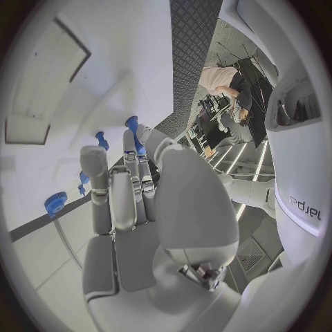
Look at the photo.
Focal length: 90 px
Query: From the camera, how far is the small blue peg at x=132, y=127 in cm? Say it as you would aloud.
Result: Twelve centimetres
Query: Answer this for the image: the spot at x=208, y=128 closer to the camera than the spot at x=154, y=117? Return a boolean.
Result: False
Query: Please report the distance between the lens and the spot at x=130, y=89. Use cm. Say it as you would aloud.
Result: Eight centimetres
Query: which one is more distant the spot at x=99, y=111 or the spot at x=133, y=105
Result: The spot at x=133, y=105
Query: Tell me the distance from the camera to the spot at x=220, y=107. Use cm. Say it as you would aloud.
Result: Two hundred one centimetres
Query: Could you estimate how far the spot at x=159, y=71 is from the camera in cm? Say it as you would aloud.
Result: Nine centimetres
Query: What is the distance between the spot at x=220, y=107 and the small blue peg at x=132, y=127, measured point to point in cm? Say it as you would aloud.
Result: Two hundred seventy-two centimetres
